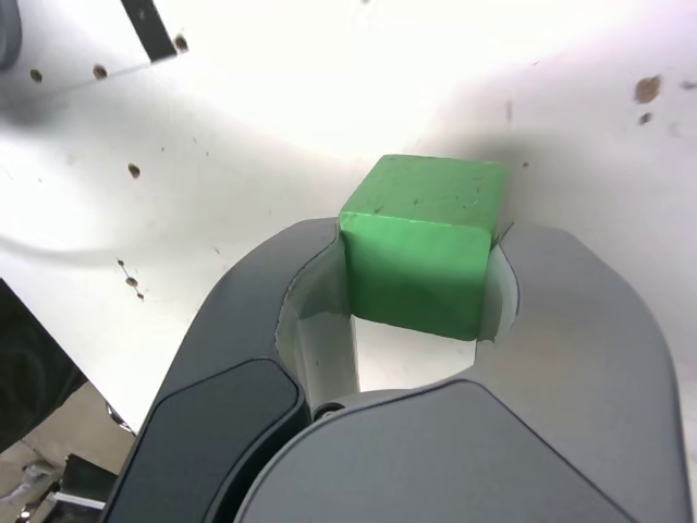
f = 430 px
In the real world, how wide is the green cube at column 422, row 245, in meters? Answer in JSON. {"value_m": 0.038}
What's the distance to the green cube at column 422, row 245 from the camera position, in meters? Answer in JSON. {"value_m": 0.107}
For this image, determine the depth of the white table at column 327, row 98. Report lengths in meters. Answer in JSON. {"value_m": 0.247}
